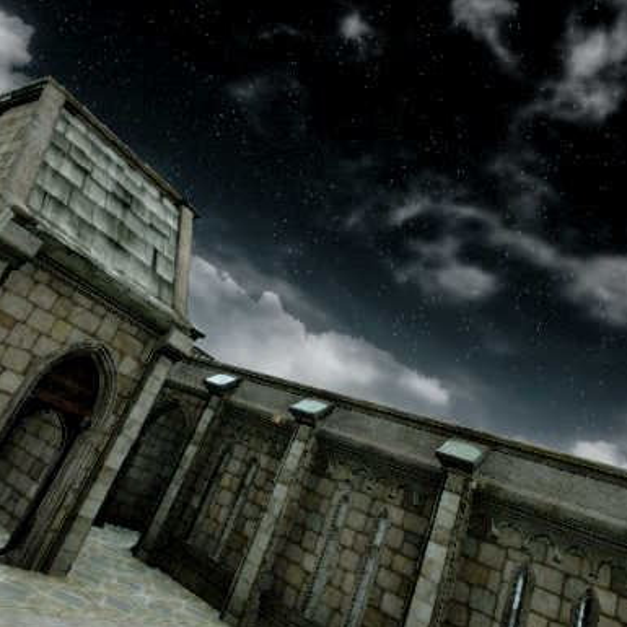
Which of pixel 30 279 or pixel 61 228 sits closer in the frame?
pixel 30 279

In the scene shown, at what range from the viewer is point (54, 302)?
886cm

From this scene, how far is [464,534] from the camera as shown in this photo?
1015 cm

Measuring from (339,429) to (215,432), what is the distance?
3.77m

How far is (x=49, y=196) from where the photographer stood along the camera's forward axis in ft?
30.3

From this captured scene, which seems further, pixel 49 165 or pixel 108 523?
pixel 108 523

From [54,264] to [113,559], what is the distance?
7.34 m

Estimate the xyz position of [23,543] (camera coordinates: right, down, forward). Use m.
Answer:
(-4.99, 3.89, 9.18)

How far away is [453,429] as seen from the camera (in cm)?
1096

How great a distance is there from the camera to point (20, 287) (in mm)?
8371

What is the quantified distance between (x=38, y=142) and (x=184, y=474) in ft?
28.6

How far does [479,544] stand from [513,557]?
602 mm

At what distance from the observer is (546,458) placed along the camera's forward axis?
9.92 metres

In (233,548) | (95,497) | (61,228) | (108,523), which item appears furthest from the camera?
(108,523)

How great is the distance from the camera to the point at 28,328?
8.56m

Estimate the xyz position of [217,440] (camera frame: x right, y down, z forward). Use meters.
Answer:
(-2.60, 3.34, 14.28)

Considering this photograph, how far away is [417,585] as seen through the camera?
387 inches

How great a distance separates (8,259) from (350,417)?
789 cm

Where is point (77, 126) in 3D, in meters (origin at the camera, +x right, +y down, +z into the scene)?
(-5.08, -4.05, 10.75)

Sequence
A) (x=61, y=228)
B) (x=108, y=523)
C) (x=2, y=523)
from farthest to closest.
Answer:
1. (x=108, y=523)
2. (x=2, y=523)
3. (x=61, y=228)

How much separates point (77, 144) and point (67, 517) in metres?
7.26

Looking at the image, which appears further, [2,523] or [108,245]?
[2,523]

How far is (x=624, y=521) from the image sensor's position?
8.94 meters
